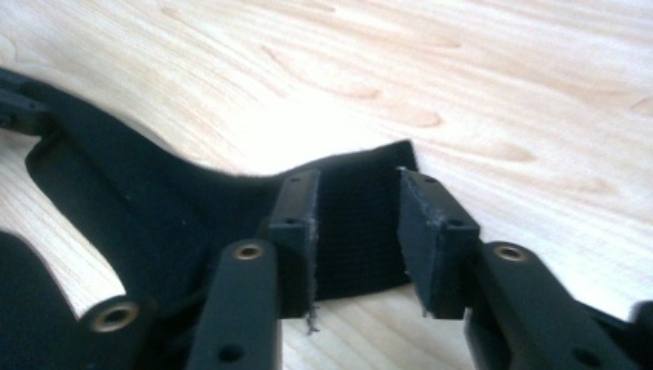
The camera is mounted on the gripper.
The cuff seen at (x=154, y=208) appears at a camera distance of 7.3 in.
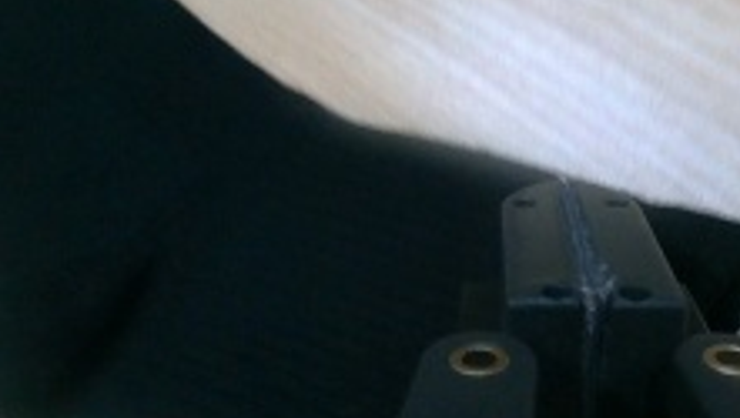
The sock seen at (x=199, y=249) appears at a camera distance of 6.0 in.
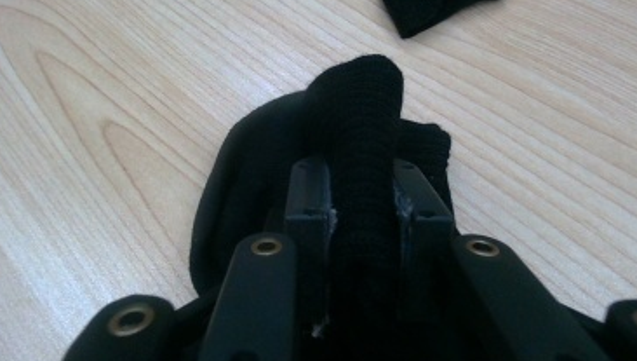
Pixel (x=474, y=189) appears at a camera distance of 4.9 in.
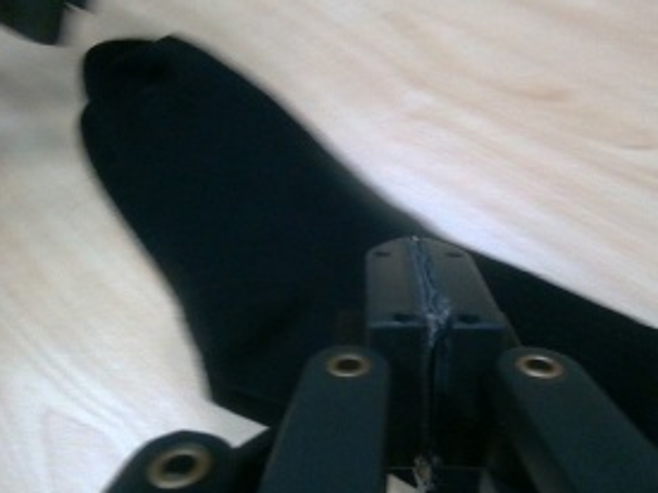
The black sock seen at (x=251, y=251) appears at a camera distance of 7.7 in.
